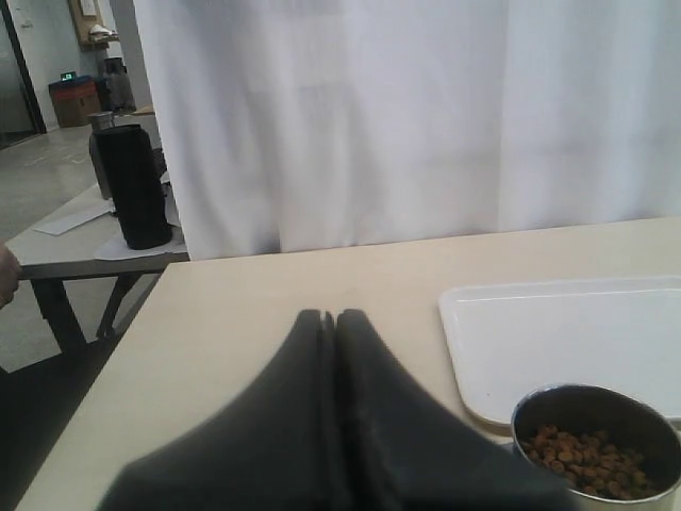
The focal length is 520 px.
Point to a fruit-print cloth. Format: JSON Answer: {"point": null}
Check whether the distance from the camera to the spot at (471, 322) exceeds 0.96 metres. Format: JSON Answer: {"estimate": false}
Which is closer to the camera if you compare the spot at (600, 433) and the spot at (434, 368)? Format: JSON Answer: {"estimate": "spot at (600, 433)"}
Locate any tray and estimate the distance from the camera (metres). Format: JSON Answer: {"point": [564, 329], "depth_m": 0.527}
